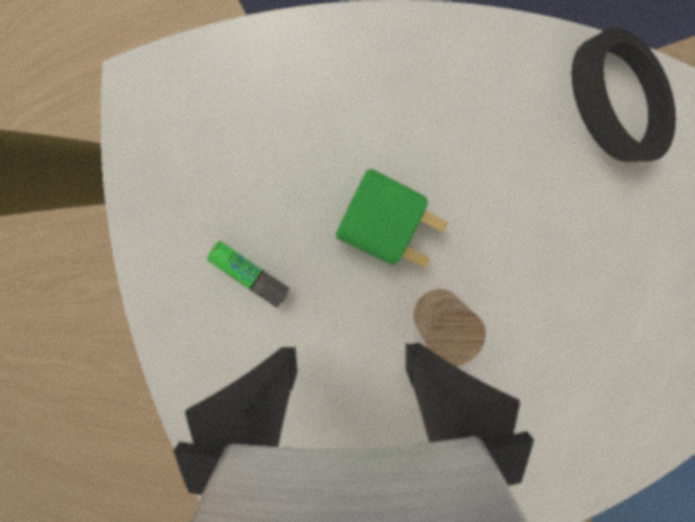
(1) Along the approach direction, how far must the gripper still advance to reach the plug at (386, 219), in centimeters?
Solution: 0.8
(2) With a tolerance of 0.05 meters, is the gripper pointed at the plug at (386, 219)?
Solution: no
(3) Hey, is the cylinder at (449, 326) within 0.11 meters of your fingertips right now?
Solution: yes
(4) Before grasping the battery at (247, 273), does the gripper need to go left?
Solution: yes
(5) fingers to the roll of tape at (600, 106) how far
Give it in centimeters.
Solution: 21.5
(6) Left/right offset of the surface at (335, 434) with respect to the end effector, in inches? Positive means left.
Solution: 0.4
